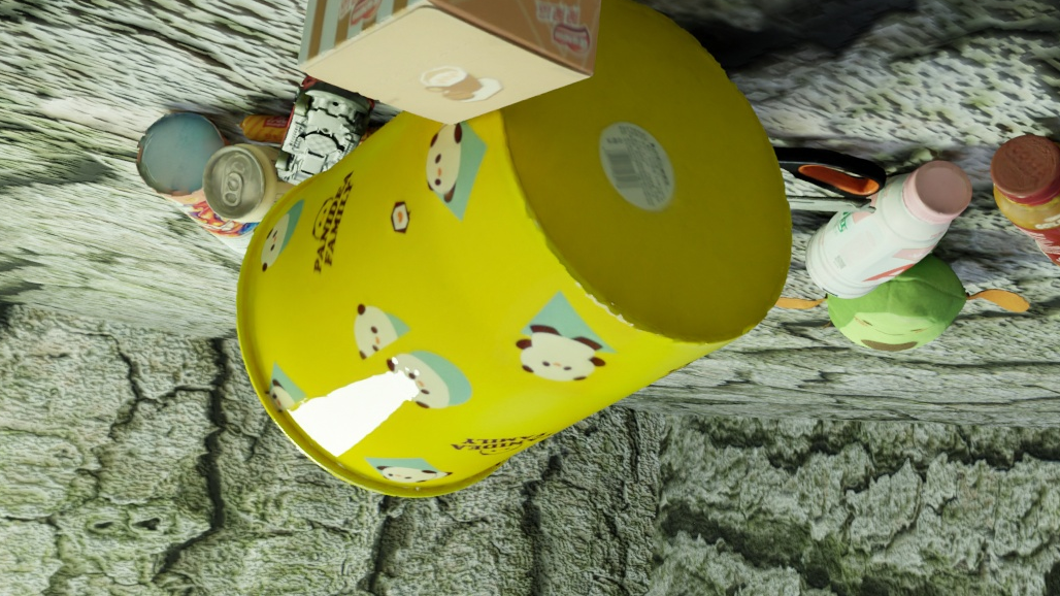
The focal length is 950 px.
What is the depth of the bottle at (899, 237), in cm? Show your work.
Opposite edges: (811, 279), (968, 177)
True size across the line of sight ≈ 14.2 cm
Size in the image = √((968 - 811)² + (279 - 177)²) = 187 px
Distance = focal length × true size / size in the image = 950 × 14.2 / 187 = 72.1 cm
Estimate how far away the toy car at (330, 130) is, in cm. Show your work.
Opposite edges: (329, 83), (295, 184)
True size across the line of sight ≈ 7.3 cm
Size in the image = √((329 - 295)² + (184 - 83)²) = 107 px
Distance = focal length × true size / size in the image = 950 × 7.3 / 107 = 64.8 cm
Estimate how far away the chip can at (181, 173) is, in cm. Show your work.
Opposite edges: (143, 135), (255, 226)
True size across the line of sight ≈ 12.5 cm
Size in the image = √((255 - 143)² + (226 - 135)²) = 144 px
Distance = focal length × true size / size in the image = 950 × 12.5 / 144 = 82.5 cm
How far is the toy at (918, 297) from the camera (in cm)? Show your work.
Opposite edges: (777, 302), (1029, 305)
True size across the line of sight ≈ 24.1 cm
Size in the image = √((1029 - 777)² + (305 - 302)²) = 252 px
Distance = focal length × true size / size in the image = 950 × 24.1 / 252 = 90.9 cm
